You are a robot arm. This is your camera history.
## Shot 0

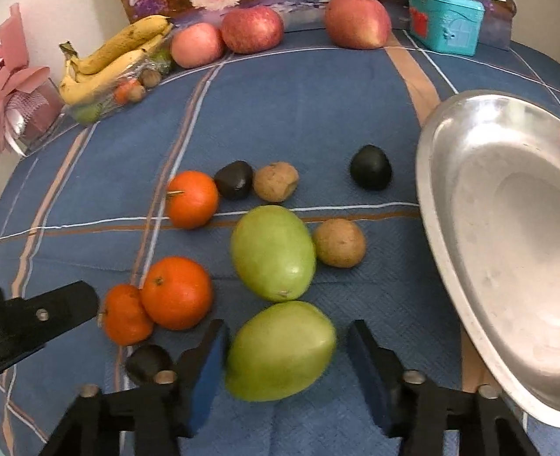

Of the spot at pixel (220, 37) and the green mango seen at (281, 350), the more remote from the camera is the spot at pixel (220, 37).
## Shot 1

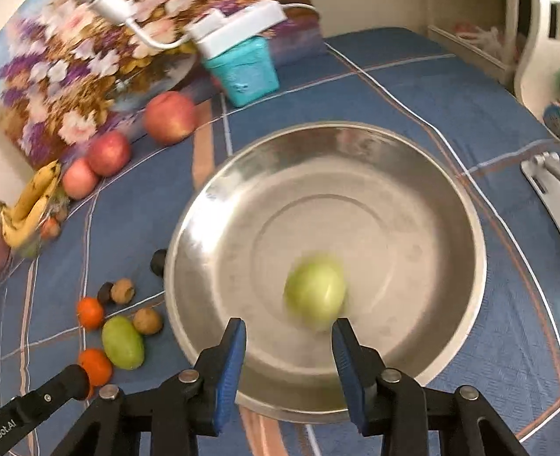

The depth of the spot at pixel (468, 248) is 0.144m.
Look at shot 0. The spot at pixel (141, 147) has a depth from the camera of 0.239m.
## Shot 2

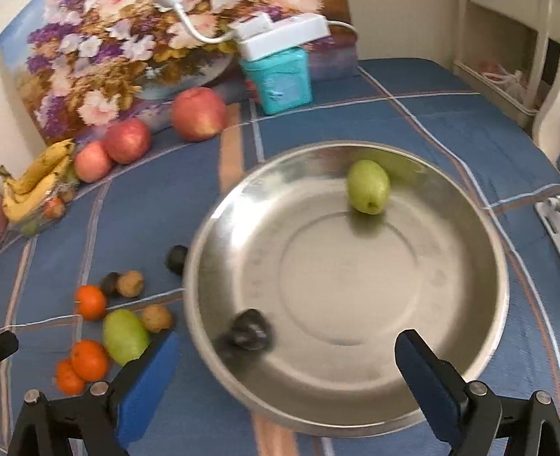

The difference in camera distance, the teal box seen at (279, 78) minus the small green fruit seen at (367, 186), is 0.104m.
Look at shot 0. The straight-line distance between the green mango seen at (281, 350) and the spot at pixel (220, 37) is 0.365m.
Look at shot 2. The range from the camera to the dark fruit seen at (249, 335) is 0.166m.
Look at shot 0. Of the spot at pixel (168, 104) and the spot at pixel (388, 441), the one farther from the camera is the spot at pixel (168, 104).
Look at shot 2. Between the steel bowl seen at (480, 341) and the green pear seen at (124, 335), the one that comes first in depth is the steel bowl.
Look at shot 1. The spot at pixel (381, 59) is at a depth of 0.331m.
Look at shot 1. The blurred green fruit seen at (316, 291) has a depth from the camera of 0.165m.
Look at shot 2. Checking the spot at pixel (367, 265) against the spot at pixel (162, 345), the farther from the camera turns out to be the spot at pixel (367, 265).
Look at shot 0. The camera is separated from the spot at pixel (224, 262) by 0.155m.
